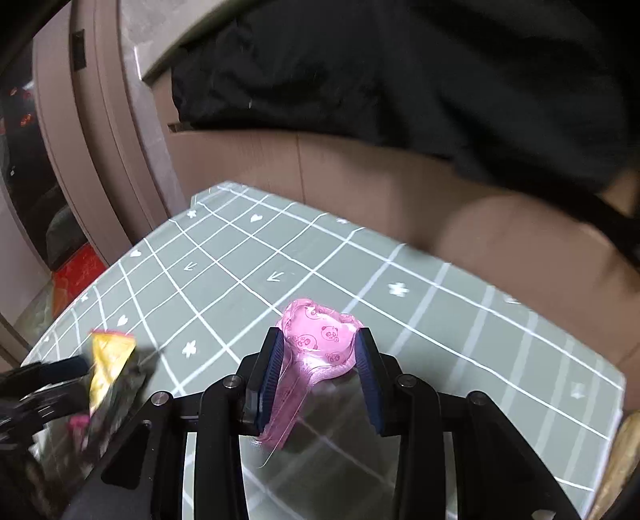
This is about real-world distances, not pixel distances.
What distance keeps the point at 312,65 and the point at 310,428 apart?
0.266 m

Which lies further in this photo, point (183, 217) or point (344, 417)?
point (183, 217)

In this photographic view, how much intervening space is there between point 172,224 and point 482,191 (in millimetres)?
364

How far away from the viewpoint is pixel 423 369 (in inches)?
5.72

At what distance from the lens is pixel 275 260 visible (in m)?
0.233

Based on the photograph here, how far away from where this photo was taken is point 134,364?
0.143m

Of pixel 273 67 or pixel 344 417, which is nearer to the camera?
pixel 344 417

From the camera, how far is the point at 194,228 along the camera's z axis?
29.0 cm

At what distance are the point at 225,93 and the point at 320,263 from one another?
9.66 inches

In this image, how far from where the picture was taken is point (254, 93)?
0.209 m

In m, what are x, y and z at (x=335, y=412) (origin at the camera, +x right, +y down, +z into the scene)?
(0.010, 0.087, 0.133)

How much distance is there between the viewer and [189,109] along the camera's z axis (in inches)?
12.45

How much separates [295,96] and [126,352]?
0.845ft

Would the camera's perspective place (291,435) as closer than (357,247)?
Yes

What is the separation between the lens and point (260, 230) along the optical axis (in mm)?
268

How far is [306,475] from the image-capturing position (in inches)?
4.12

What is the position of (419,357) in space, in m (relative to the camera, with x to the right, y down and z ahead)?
(0.069, 0.059, 0.151)
